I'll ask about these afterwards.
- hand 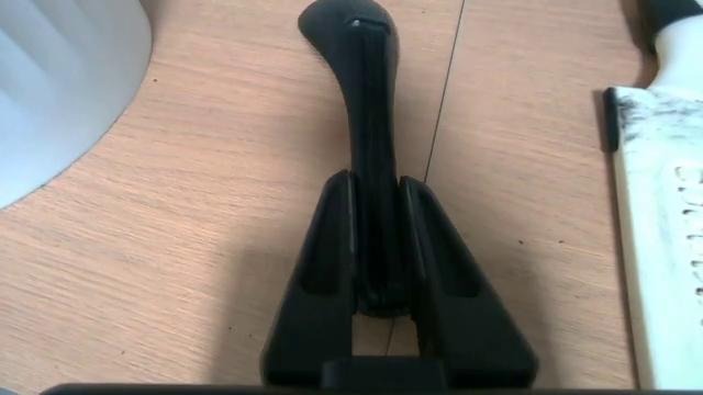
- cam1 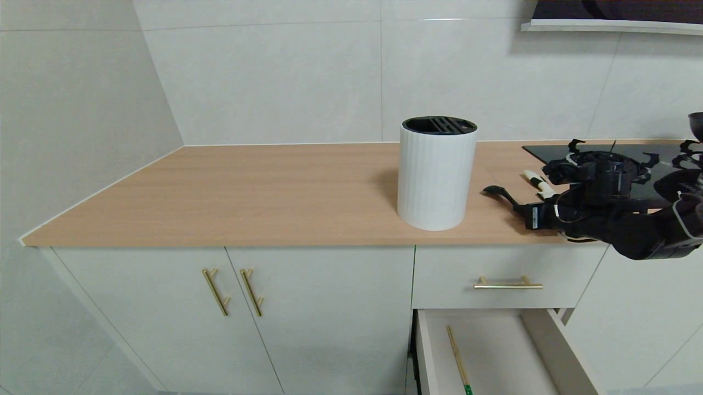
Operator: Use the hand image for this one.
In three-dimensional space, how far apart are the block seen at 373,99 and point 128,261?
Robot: 125 millimetres.
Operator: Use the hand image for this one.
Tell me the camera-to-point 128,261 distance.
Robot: 155 millimetres.
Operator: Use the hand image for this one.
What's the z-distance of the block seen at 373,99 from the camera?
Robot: 142 millimetres.
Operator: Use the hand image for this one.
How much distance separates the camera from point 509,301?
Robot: 146 millimetres.
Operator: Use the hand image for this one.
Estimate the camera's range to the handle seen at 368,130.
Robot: 138 millimetres.
